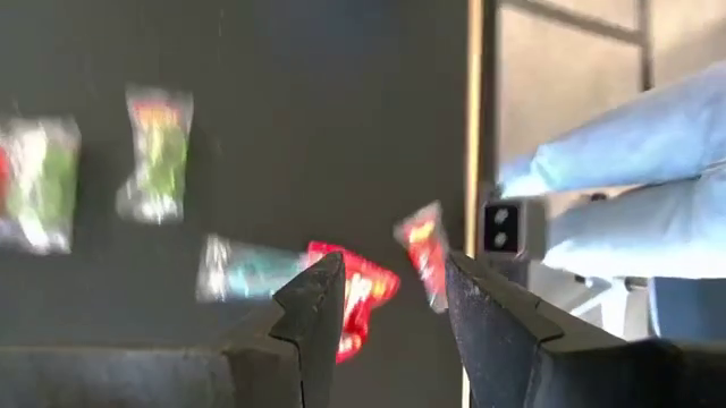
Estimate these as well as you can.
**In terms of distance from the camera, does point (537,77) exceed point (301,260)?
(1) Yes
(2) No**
1

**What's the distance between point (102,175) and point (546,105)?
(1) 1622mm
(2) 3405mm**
1

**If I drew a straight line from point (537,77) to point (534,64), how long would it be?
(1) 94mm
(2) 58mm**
2

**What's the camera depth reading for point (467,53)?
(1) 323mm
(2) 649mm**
1

